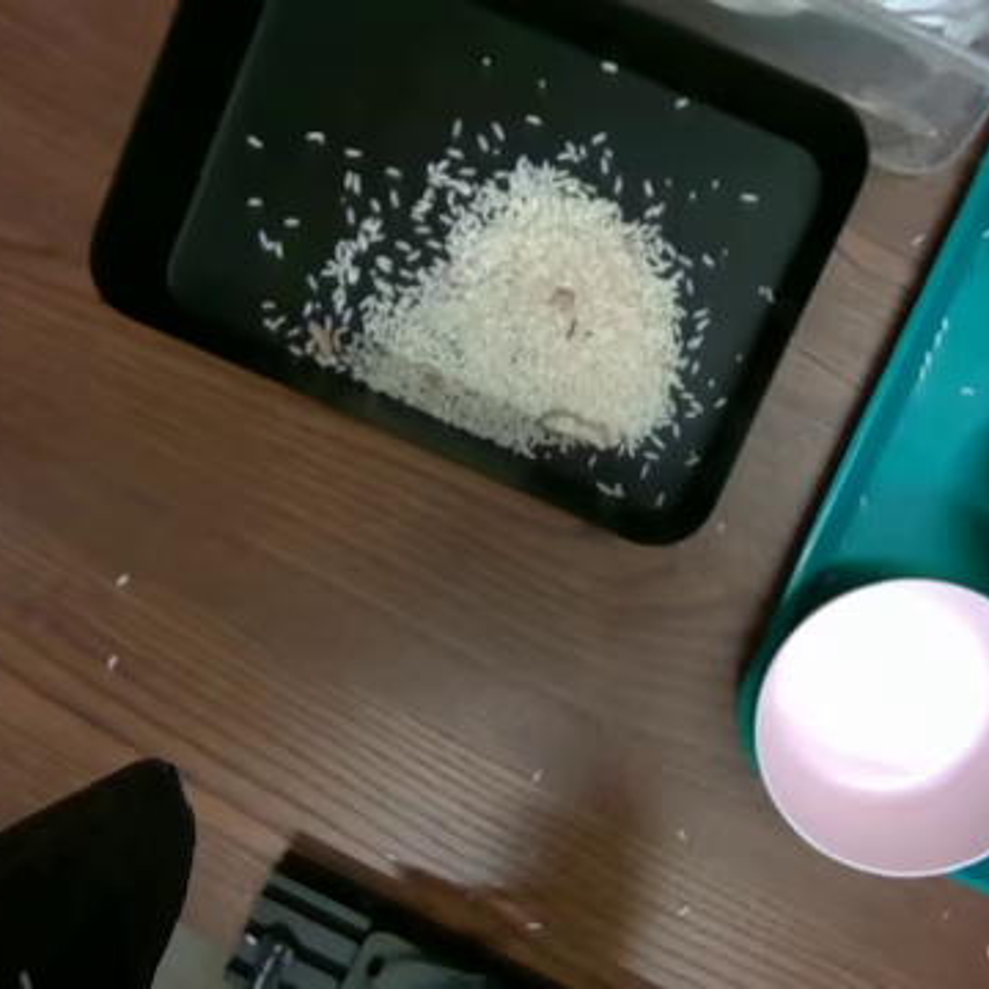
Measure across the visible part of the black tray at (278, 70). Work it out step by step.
True span ≈ 27.4 cm
Opposite edges: (158, 63), (786, 341)
Apparent span = √((786 - 158)² + (341 - 63)²) = 687 px
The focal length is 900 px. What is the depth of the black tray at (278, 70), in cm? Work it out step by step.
Distance from the camera = focal length × true span / apparent span = 900 × 27.4 / 687 = 35.9 cm
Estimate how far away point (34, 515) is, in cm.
39.9
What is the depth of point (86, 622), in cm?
40.3
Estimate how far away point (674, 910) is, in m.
0.407
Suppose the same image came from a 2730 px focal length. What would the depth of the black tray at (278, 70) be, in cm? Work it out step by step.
Distance from the camera = focal length × true span / apparent span = 2730 × 27.4 / 687 = 108.9 cm
